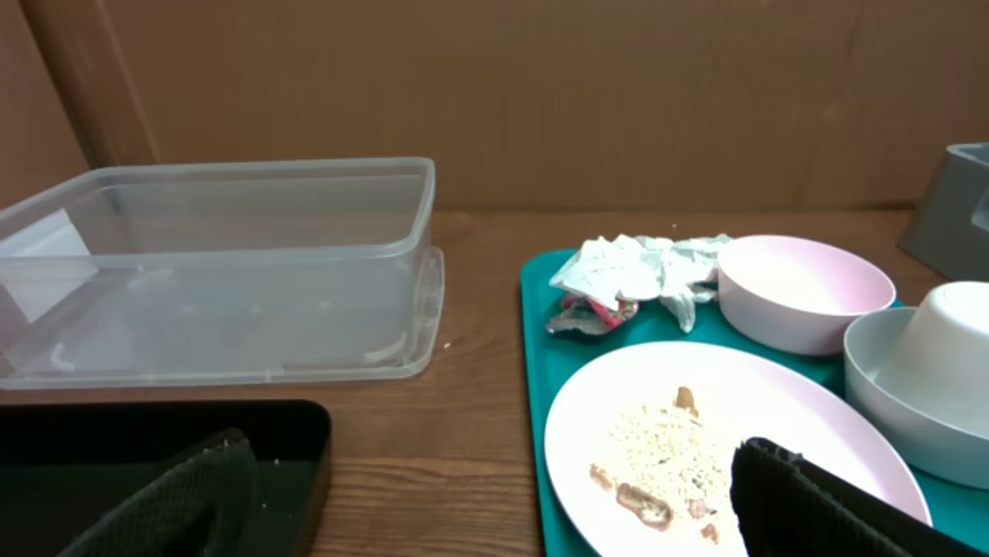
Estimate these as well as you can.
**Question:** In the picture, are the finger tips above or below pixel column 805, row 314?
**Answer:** Below.

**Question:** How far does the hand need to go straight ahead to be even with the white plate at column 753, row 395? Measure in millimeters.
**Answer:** About 180 mm.

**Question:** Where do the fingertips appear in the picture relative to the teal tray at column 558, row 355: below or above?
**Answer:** Below.

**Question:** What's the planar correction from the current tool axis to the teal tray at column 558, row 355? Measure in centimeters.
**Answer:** 4.6 cm right and 14.2 cm down.

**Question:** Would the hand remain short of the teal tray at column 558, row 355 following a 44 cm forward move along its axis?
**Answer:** No.

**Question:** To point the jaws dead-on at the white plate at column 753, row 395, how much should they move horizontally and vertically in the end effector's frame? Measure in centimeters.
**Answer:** 16.2 cm right and 13.1 cm down.

